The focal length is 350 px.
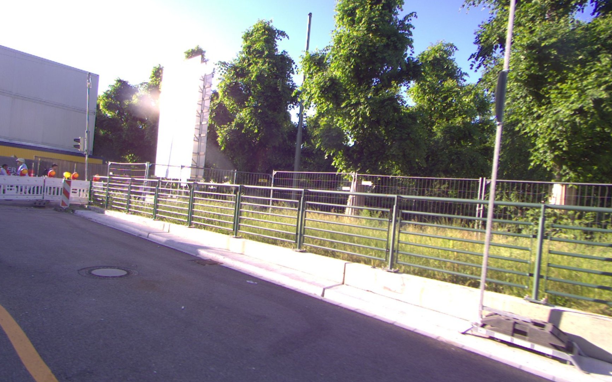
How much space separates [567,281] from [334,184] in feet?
64.7

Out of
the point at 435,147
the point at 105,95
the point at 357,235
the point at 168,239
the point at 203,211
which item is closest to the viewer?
the point at 357,235

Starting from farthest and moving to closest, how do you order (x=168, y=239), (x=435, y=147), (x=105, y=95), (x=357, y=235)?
1. (x=105, y=95)
2. (x=435, y=147)
3. (x=168, y=239)
4. (x=357, y=235)

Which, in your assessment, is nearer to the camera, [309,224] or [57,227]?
[309,224]

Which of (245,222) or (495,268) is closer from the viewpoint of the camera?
(495,268)

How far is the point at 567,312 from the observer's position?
13.9 feet

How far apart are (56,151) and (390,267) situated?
26.6 meters

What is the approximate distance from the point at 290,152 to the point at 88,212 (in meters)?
10.9

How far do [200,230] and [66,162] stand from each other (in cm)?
1379

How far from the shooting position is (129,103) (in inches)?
1276

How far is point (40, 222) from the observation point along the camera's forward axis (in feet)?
33.2

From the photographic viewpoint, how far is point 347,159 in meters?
14.7

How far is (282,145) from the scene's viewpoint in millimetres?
19513

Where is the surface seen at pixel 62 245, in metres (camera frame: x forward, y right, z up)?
(7.12, -5.09, -1.10)

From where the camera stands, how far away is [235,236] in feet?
29.6

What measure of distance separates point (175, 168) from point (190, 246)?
746 centimetres

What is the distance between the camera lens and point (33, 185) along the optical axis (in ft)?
45.9

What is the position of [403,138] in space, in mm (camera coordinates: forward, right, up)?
(12958, 3543, 1830)

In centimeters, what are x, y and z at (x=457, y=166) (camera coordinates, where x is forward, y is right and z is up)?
(1832, 782, 121)

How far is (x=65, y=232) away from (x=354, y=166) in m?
10.4

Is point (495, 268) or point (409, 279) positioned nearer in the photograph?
point (495, 268)

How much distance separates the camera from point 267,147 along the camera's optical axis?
18.7 metres

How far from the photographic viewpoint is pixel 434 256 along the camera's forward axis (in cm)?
610
